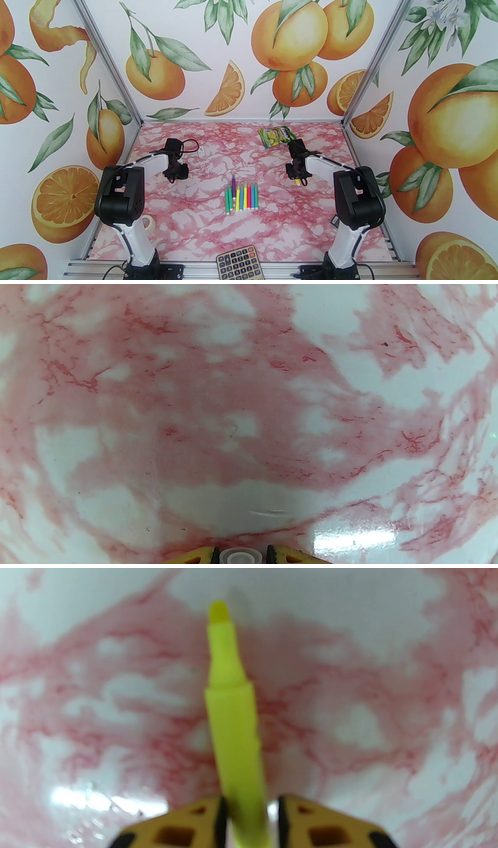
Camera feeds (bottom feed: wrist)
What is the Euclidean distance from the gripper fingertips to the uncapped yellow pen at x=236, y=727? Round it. Approximately 3 centimetres
